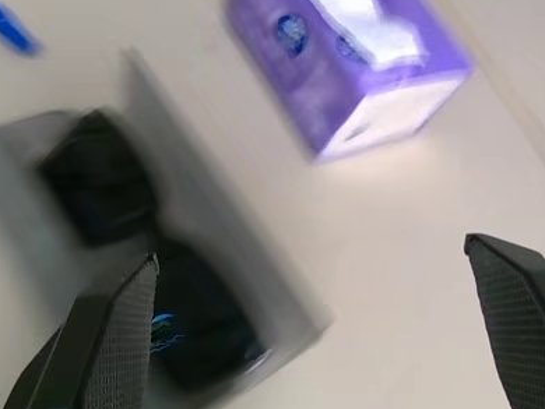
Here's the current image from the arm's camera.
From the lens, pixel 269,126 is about 0.33m away.
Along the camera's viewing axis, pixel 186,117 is 0.30m out.
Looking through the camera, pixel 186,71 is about 0.32m away.
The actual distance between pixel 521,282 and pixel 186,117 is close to 0.23m.
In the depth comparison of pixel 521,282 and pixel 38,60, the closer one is pixel 521,282.
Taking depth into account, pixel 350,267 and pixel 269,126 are 0.10m apart.
